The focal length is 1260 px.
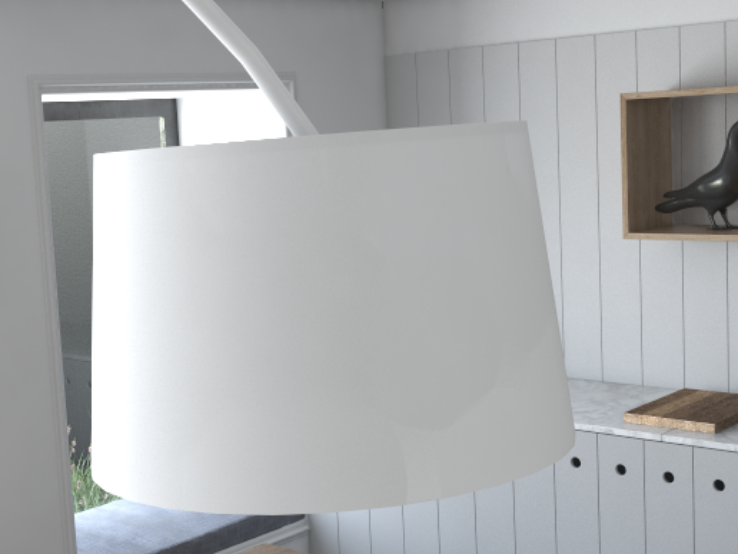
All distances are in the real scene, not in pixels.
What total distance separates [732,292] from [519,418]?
3.25m

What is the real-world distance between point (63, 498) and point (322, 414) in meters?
3.05

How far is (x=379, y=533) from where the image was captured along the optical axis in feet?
14.6

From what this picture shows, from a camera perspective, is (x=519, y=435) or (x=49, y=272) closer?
(x=519, y=435)

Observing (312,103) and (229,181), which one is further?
(312,103)

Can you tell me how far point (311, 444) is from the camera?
969 mm

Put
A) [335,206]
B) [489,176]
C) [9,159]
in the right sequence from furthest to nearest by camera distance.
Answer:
[9,159], [489,176], [335,206]

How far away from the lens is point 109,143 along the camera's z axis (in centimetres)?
465

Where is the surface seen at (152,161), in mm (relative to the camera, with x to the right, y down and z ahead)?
(-175, -93, 1010)

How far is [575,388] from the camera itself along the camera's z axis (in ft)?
14.3

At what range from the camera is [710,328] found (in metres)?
4.18

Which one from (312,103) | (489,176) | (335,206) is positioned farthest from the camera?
(312,103)

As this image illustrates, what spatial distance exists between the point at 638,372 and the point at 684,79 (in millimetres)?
996

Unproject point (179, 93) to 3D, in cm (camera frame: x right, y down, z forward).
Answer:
(-66, -63, 435)

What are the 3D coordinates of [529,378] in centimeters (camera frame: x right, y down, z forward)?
(13, 8, 105)

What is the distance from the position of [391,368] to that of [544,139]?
3615 millimetres

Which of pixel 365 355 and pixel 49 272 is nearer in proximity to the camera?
pixel 365 355

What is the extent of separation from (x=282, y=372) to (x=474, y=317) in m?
0.16

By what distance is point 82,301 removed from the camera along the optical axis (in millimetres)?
4583

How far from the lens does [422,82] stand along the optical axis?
4807 mm

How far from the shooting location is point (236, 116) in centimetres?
467

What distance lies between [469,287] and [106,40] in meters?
3.10

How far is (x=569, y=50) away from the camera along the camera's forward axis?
4.39 m
